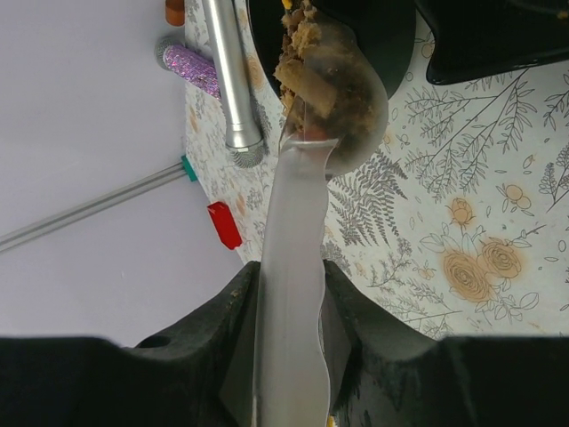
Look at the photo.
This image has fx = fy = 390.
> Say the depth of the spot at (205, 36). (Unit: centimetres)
approximately 53.2 cm
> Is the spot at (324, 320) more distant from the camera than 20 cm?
no
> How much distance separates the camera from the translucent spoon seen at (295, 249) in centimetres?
approximately 13.3 cm
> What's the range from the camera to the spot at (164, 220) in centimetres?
approximately 106.0 cm
